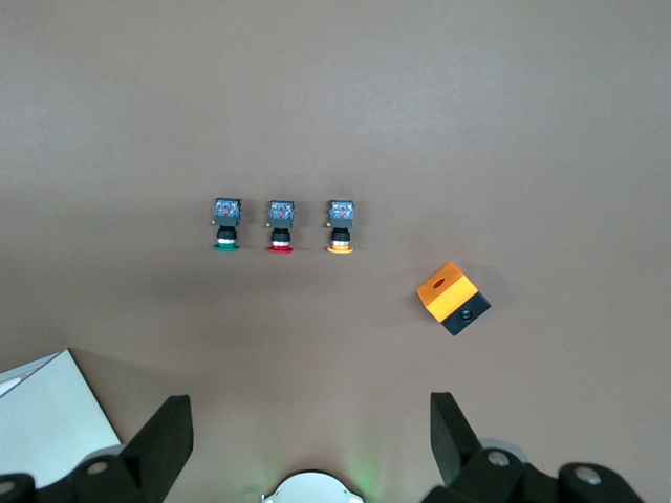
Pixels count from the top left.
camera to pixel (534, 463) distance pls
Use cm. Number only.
73.9

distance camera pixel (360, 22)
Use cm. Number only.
55.2

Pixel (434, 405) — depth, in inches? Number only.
5.6

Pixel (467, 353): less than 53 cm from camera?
nope

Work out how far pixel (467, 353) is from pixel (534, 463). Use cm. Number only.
26.7

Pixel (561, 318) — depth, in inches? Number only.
26.2

